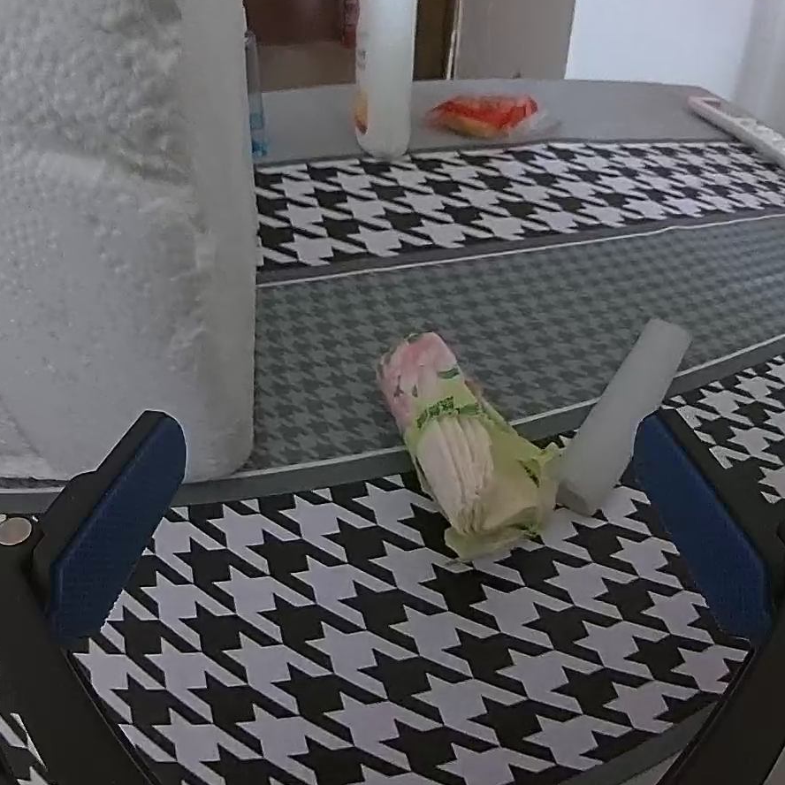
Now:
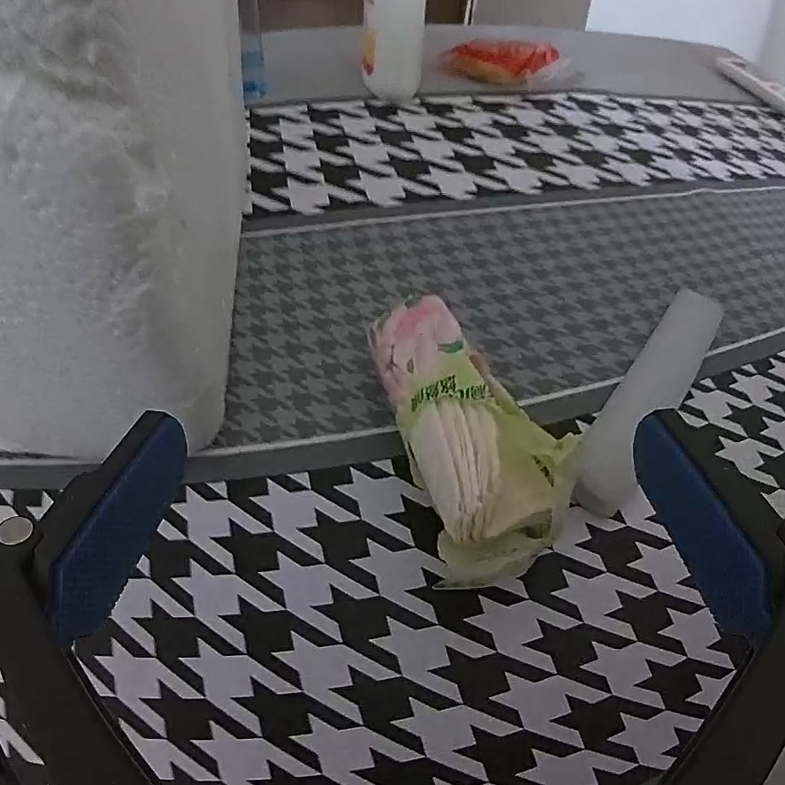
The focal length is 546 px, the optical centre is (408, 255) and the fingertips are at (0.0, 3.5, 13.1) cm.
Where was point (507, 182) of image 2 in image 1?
[493, 230]
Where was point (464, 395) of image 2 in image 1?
[461, 412]
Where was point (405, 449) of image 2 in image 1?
[413, 464]
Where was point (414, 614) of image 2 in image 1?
[427, 603]
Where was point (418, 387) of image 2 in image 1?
[422, 408]
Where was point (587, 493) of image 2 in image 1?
[570, 494]
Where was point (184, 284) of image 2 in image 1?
[226, 327]
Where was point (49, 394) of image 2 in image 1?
[103, 425]
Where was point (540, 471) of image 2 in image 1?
[528, 476]
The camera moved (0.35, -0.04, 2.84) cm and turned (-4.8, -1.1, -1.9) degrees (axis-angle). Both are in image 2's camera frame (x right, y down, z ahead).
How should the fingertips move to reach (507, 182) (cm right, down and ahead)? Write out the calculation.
Same point in image 1: (493, 230)
Lens distortion: small
Without the rotation = (493, 230) rotated by (4.8, 1.1, 1.9) degrees = (506, 187)
Shift in y = 187 − 182 = 5 px, too small to triangulate
Depth ≈ 27.1 cm
Right of the camera = (x − centre x) × depth / focal length = (507 − 408) × 27.1 / 546 = 4.9 cm
Down from the camera = (y − centre y) × depth / focal length = (182 − 255) × 27.1 / 546 = -3.6 cm
Offset = (right, down, depth) − fingertips = (4.9, -3.6, 27.1) − (0.0, 3.5, 13.1) = (4.9, -7.1, 14.0) cm
Would closing now pinch that exact spot? no
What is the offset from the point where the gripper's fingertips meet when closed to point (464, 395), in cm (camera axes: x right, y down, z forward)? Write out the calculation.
Same point in image 1: (461, 412)
Lens distortion: small
Without the rotation = (461, 412) rotated by (4.8, 1.1, 1.9) degrees = (466, 366)
Shift in y = 366 − 395 = -29 px
Pixels from centre = 366 − 255 = 111 px
Depth = (focal length × move down − pixels from centre × move ahead) / shift = (546 × (-0.04) − 111 × 2.84) / (-29) = (-21.84 − 315.24) / (-29) = -337.08 / (-29) = 11.6 cm
Right of the camera = (x − centre x) × depth / focal length = (464 − 408) × 11.6 / 546 = 1.2 cm
Down from the camera = (y − centre y) × depth / focal length = (395 − 255) × 11.6 / 546 = 3.0 cm
Offset = (right, down, depth) − fingertips = (1.2, 3.0, 11.6) − (0.0, 3.5, 13.1) = (1.2, -0.5, -1.5) cm
Would closing now pinch that exact spot? yes
